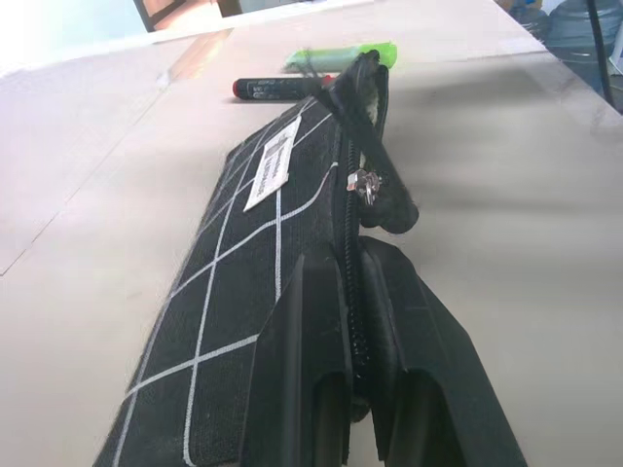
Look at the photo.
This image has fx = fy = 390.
Estimate depth: point <357, 180>.
1: 104 mm
2: 155 mm
=> 1
Compare point <485, 376> with point <199, 415>: which one is closer to the camera?
1: point <485, 376>
2: point <199, 415>
=> 1
need distance point <15, 222> to point <42, 221>
1: 19 mm
2: 8 mm
3: 12 mm
4: 30 mm
=> 4
what depth is point <42, 221> at
1: 211 mm
2: 320 mm
3: 140 mm
4: 92 mm
=> 2
